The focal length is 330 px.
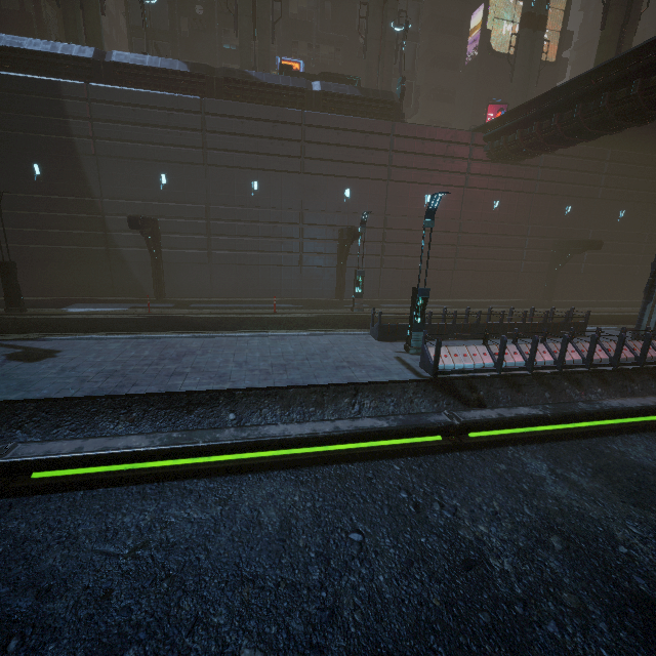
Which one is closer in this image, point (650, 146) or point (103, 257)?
point (103, 257)

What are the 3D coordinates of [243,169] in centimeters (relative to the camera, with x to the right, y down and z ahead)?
(-537, -1006, 2084)

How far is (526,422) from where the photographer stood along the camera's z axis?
30.0ft

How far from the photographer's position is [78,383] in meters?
8.84

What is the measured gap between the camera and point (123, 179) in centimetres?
1966

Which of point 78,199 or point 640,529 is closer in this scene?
point 640,529

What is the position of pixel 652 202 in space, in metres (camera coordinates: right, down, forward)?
(27.34, -10.58, 27.64)

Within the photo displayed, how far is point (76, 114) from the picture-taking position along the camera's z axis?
59.8 feet

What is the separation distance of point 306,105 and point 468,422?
21.4 meters

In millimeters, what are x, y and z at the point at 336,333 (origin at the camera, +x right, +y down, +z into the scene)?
(394, 255, 14820)

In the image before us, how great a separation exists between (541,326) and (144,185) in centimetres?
2340

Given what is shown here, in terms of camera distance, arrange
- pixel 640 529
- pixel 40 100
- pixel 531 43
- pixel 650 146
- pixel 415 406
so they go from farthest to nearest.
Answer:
pixel 531 43
pixel 650 146
pixel 40 100
pixel 415 406
pixel 640 529

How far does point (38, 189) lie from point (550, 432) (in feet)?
89.1

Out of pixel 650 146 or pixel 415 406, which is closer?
pixel 415 406

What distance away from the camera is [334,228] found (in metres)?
22.8

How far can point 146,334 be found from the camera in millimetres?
13477

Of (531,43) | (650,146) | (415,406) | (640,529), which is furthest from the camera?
(531,43)

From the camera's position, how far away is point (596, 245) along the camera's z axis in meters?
23.3

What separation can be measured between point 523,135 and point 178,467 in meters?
24.8

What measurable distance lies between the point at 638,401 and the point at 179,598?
12.9m

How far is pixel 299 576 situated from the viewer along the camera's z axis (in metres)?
5.11

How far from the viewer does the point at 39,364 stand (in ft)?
32.9

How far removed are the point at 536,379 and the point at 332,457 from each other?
7.71 meters
